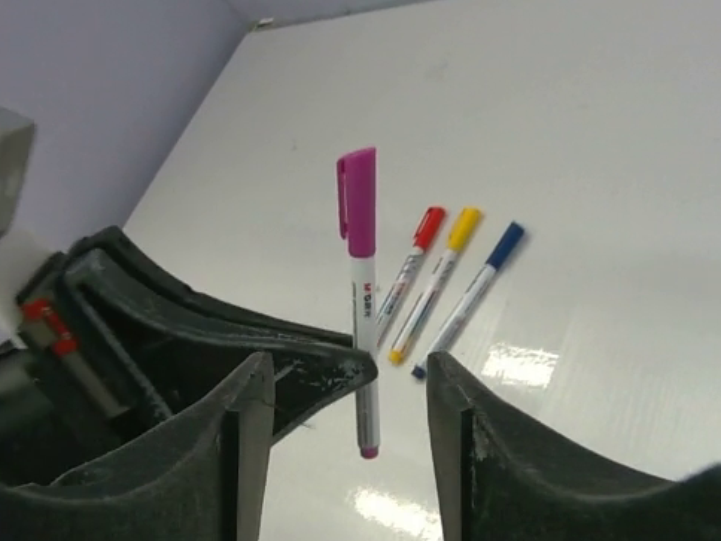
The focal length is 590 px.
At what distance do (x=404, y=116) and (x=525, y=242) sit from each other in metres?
0.215

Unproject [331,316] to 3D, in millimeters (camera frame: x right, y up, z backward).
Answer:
(-25, -40, -499)

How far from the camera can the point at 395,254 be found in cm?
50.1

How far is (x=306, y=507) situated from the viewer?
0.411 m

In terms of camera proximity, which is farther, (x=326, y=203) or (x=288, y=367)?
(x=326, y=203)

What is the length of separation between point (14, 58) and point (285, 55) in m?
0.320

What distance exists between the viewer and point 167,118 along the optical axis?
831mm

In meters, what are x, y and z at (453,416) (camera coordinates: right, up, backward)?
(0.017, -0.027, -0.107)

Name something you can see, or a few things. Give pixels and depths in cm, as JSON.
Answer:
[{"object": "held pen", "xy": [359, 312], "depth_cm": 23.9}]

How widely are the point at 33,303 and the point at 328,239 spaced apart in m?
0.382

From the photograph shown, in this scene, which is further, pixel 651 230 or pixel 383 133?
pixel 383 133

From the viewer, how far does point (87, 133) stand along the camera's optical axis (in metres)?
0.744

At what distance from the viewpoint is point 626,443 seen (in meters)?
0.335

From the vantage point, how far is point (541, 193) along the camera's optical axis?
0.461 meters

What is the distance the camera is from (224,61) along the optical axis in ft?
2.934

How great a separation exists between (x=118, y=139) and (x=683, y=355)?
707mm

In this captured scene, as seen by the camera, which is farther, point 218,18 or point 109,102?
point 218,18

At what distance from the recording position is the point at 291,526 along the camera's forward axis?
0.408m
